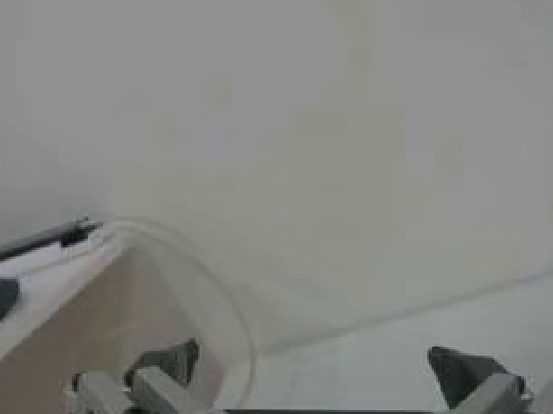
Which one is less deep in the scene, the surface at [262, 209] or the surface at [40, 290]? Answer: The surface at [40, 290] is the nearer one.
the depth at the surface at [44, 2] (centimeters)? Answer: About 71.8 centimetres from the camera.
how far the surface at [426, 98] from the surface at [262, 209]
Use centimeters. Answer: About 23.2 centimetres apart.
Is the surface at [393, 173] in excess of 40 centimetres from the lens? Yes or no? Answer: Yes.
For the log: distance between the surface at [44, 2] and the surface at [463, 35] (centimeters)? Answer: Just about 49.2 centimetres.
The surface at [501, 279] closer than 200 centimetres to the lens? Yes or no? Answer: Yes.
Looking at this photo, what's the depth of the surface at [463, 35] (centimeters)? Answer: About 64.9 centimetres from the camera.
Please report the distance between the lens and the surface at [426, 98]. Use centimeters. Answer: It's 66.9 centimetres away.
